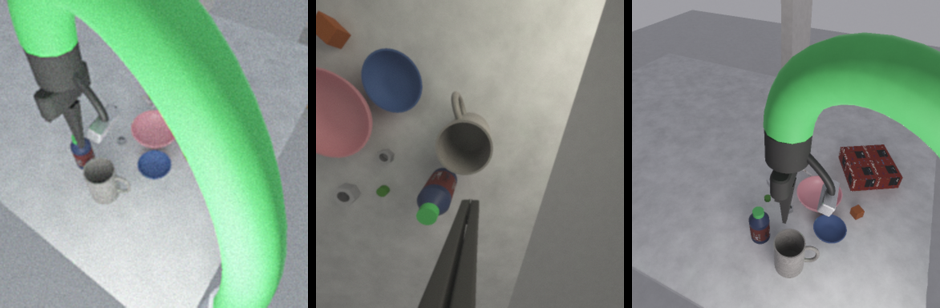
What's the spatial distance between the block at 329,30 and the surface at 480,110?
=> 9.6 in
Is the nut at 382,158 nearer the camera than the bowl at 391,80 is?
=> No
What's the depth to the mug at 464,141?
=> 12.8 in
In terms of depth, which comes first from the camera: the cap at 382,191 or the surface at 491,75?
=> The surface at 491,75
what is distance of the surface at 360,125 to the camera
=> 13.1 in
Tell me the distance from the camera to the surface at 427,72.
=> 11.6 in
